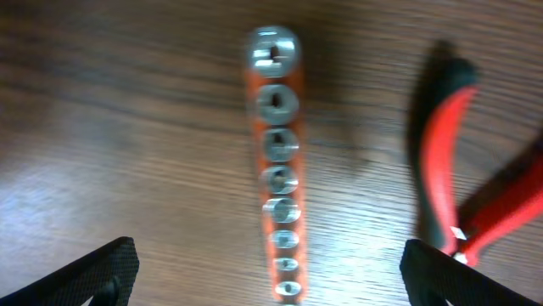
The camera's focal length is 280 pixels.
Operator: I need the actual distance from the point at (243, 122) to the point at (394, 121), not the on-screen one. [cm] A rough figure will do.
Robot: 6 cm
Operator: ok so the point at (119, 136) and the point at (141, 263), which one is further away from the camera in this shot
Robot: The point at (141, 263)
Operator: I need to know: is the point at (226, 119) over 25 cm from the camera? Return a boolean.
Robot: False
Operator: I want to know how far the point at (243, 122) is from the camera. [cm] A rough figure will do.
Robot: 12 cm
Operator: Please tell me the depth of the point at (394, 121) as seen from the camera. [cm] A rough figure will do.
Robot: 11 cm
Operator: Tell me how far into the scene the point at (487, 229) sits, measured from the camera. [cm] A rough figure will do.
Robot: 12 cm
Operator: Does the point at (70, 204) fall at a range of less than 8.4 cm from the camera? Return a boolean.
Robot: False
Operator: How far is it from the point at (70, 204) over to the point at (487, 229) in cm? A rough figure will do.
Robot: 19 cm
